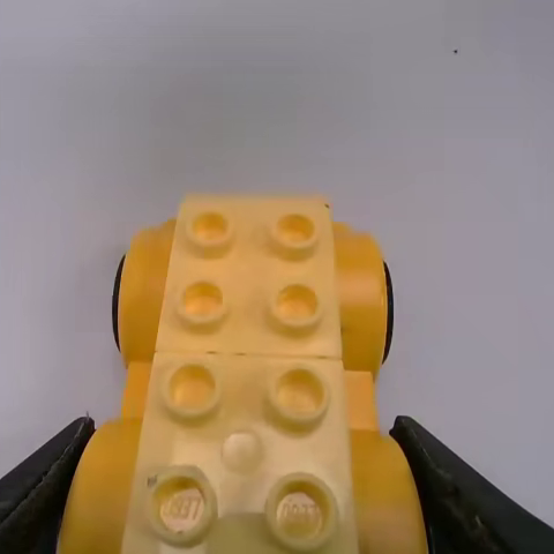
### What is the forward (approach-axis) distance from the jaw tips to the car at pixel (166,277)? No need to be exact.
That'd be 0.01 metres.

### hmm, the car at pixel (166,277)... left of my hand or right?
Pretty sure it's left.

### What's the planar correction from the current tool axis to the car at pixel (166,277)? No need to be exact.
Move 0.01 metres left and 0.03 metres up.

